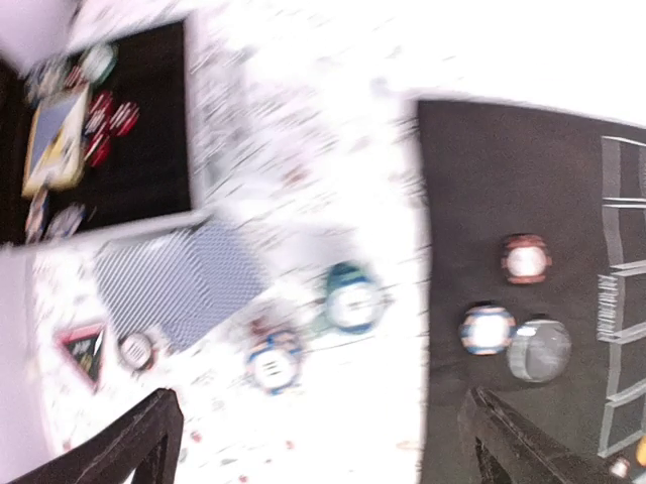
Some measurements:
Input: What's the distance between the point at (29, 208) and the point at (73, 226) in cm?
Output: roughly 5.5 centimeters
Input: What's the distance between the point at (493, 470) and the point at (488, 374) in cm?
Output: roughly 21.7 centimeters
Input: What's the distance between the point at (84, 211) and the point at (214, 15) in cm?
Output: roughly 22.7 centimeters
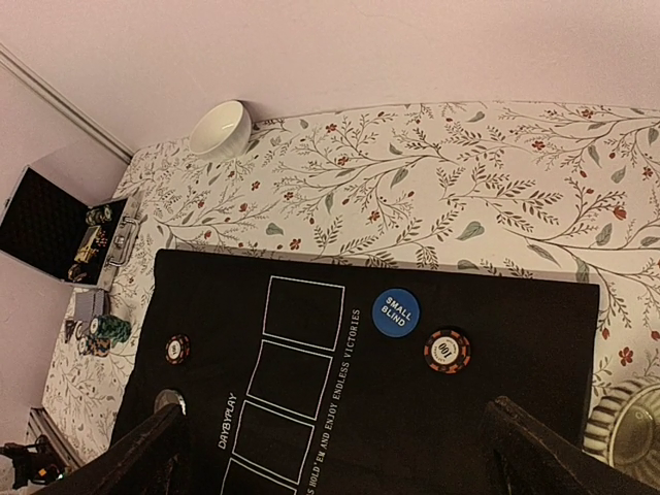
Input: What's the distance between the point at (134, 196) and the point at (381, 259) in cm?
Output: roughly 60.7 centimeters
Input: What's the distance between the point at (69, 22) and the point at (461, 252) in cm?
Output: roughly 72.2 centimeters
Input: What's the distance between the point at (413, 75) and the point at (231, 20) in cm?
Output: roughly 25.7 centimeters
